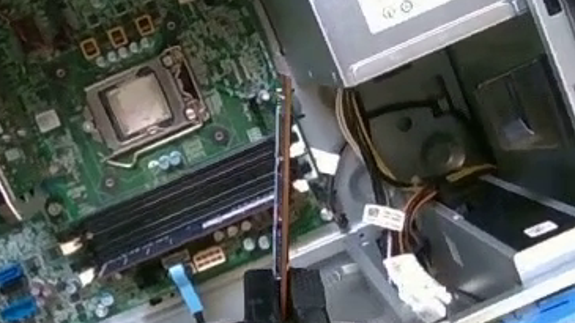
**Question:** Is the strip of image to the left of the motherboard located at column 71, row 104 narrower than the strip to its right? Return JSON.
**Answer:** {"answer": "yes"}

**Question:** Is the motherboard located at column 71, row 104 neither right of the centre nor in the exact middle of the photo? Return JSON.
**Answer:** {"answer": "yes"}

